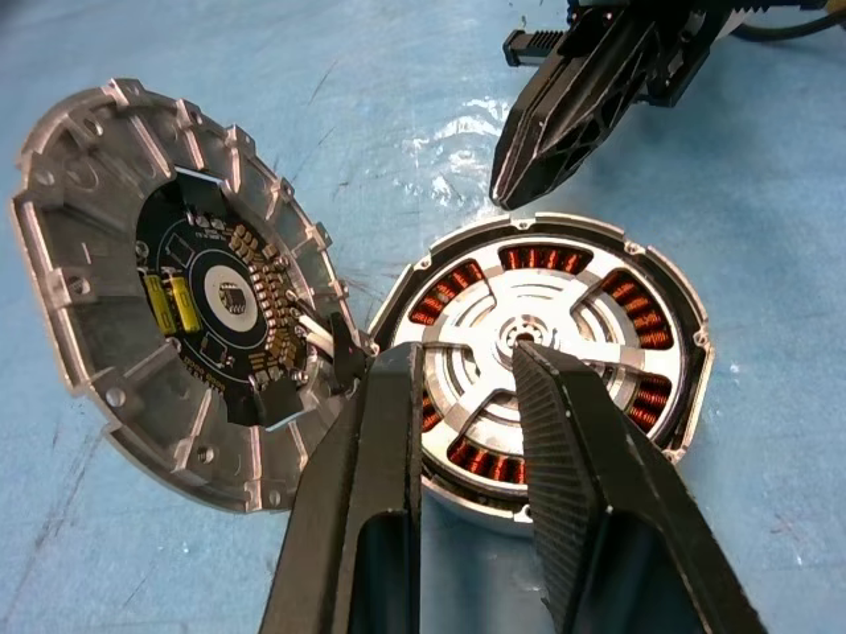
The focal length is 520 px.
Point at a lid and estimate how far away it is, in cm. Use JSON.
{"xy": [189, 289], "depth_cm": 10.6}
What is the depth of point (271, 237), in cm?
13.7
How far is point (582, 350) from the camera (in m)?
0.14
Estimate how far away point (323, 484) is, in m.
0.07
